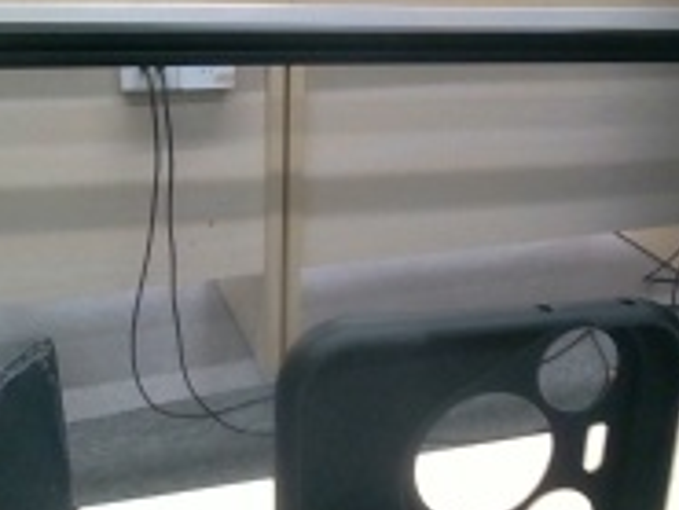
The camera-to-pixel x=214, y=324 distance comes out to 1.68 meters.
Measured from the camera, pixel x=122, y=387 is 1.54 meters away.
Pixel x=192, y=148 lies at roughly 1.32 meters from the camera.
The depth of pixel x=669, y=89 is 1.65 meters.
